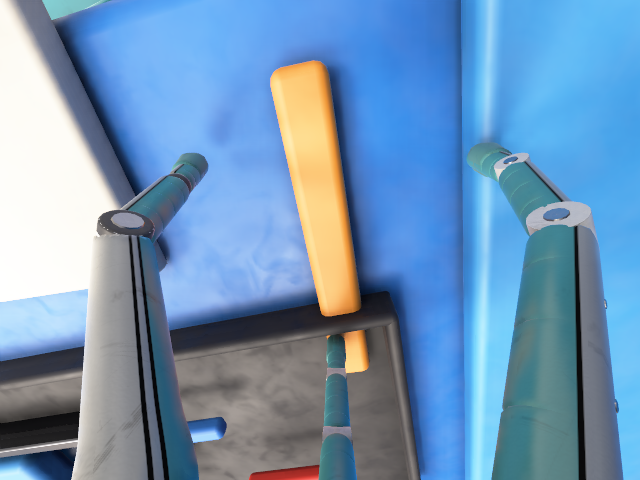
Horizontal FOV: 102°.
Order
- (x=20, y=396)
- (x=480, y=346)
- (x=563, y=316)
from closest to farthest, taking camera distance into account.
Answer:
1. (x=563, y=316)
2. (x=480, y=346)
3. (x=20, y=396)

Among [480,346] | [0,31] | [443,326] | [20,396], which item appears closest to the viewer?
[0,31]

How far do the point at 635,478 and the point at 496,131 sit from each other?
1.472 feet

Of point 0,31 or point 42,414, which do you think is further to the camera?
point 42,414

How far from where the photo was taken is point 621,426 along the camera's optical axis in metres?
0.258

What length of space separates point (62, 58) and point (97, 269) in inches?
6.79

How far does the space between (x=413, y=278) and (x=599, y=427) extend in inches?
7.49

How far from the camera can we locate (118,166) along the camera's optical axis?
0.594ft

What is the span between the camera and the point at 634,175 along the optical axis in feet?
0.518

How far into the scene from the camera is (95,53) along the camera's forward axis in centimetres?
16.0

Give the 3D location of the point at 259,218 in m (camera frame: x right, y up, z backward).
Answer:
(-0.047, 0.017, -0.203)

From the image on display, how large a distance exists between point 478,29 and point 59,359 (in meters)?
0.412

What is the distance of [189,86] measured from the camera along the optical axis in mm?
167

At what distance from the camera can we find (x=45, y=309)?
242mm

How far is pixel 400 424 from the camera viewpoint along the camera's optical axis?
271 mm

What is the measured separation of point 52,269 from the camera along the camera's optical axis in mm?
195

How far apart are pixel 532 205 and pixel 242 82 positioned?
0.169m

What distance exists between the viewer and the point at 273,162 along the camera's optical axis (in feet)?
0.609

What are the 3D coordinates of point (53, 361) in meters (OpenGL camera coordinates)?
(-0.251, -0.115, -0.245)

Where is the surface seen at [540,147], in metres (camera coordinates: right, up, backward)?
(0.129, 0.054, -0.152)

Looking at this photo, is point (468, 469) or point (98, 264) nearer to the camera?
point (98, 264)

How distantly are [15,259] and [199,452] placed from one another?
0.953 ft

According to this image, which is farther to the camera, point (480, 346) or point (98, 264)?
point (480, 346)
